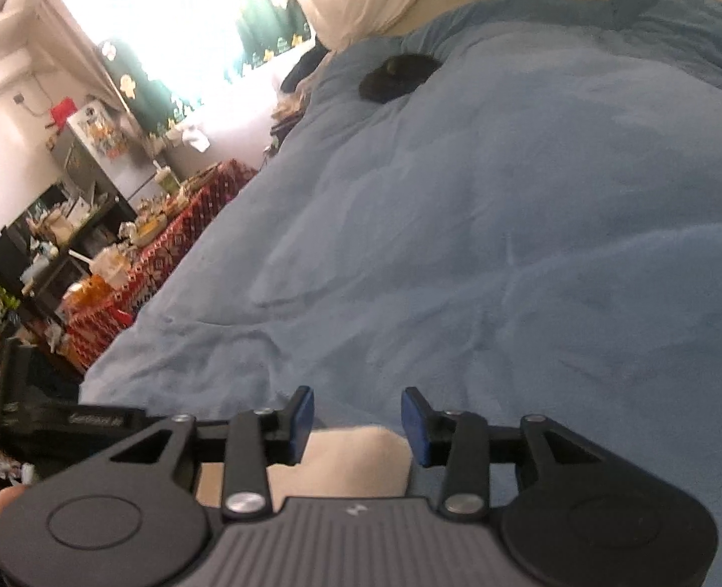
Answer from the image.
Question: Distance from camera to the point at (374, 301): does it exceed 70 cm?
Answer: No.

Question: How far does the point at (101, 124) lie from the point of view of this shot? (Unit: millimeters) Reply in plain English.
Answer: In camera coordinates, the point at (101, 124) has a depth of 2484 mm.

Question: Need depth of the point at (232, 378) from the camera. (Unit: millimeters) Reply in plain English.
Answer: From the lens, the point at (232, 378) is about 359 mm away.

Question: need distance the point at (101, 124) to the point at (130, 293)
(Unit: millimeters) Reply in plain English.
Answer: In the real scene, the point at (101, 124) and the point at (130, 293) are separated by 2424 mm, point to point.

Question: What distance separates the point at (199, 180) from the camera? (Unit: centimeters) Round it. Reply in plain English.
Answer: The camera sees the point at (199, 180) at a depth of 171 cm.

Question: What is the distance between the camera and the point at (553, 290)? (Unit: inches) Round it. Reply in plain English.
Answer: From the viewpoint of this photo, the point at (553, 290) is 8 in away.

